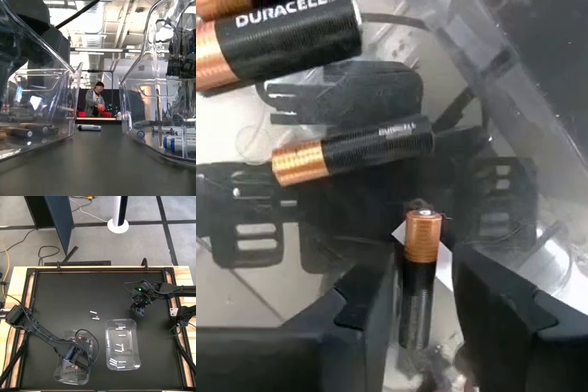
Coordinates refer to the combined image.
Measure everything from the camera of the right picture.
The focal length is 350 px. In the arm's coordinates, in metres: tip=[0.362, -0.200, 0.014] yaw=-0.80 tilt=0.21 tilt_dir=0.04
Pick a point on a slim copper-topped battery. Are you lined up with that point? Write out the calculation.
Slim copper-topped battery: pixel (418, 273)
Going straight down, the gripper lands at: (421, 260)
Error right in the image ~ -0.003 m
Error up in the image ~ 0.000 m
Image right, in the arm's axes = (cos(yaw), sin(yaw)) = (cos(-0.80), sin(-0.80)) = (0.697, -0.717)
Image up, in the arm's axes = (-sin(yaw), cos(yaw)) = (0.717, 0.697)
Move = error right * image right + error up * image up = -0.003 * (0.697, -0.717) + 0.000 * (0.717, 0.697) = (-0.002, 0.002) m
New position = tip + move = (0.362, -0.200) + (-0.002, 0.002) = (0.360, -0.198) m
Length of the move = sqrt((-0.002)**2 + 0.002**2) = 0.003 m
Lined up (within 0.02 m)? 0.003 < 0.02, so yes
